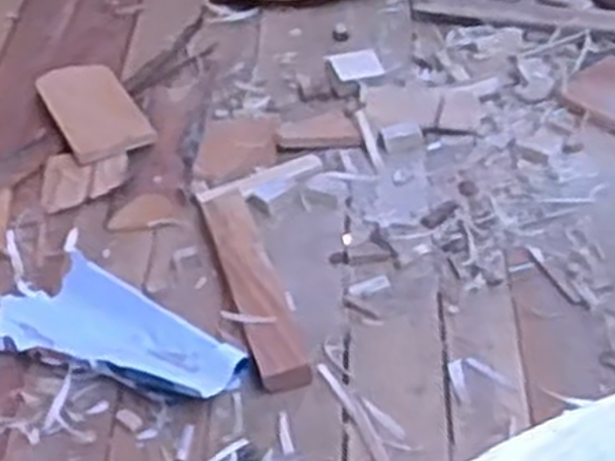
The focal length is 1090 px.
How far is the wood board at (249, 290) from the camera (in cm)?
110.1
